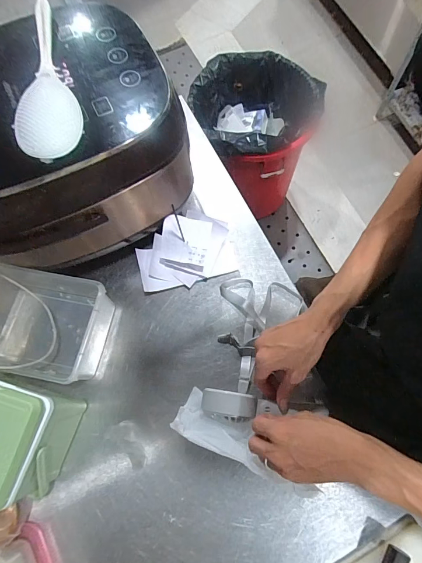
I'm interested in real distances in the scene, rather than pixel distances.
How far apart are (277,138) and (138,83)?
70.9 centimetres

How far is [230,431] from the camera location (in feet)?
1.482

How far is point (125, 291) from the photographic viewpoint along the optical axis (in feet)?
1.984

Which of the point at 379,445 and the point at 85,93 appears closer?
the point at 379,445

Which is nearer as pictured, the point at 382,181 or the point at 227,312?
the point at 227,312

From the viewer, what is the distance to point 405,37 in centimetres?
137.6

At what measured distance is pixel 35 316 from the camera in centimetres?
60.5

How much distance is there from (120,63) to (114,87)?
0.130ft

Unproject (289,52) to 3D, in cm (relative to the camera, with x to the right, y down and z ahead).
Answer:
(43.1, -123.6, 183.2)

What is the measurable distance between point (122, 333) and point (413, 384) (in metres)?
0.442

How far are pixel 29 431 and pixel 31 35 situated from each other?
1.621 ft

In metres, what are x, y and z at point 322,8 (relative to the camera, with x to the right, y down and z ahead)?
(0.639, -1.544, 1.914)

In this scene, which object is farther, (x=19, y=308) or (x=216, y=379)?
(x=19, y=308)

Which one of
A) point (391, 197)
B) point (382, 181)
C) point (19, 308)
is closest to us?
point (391, 197)

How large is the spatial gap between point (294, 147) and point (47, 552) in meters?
1.138

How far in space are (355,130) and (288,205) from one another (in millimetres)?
534

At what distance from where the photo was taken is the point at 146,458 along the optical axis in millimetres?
492

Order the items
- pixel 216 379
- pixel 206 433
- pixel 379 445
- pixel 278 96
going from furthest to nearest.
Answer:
pixel 278 96 > pixel 216 379 > pixel 206 433 > pixel 379 445

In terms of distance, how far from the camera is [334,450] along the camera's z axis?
13.73 inches

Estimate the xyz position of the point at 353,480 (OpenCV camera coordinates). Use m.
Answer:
(0.161, 0.225, 0.349)

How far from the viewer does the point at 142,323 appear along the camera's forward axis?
58.4cm

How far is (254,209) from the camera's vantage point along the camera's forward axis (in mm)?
1454

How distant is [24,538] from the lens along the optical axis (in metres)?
0.474
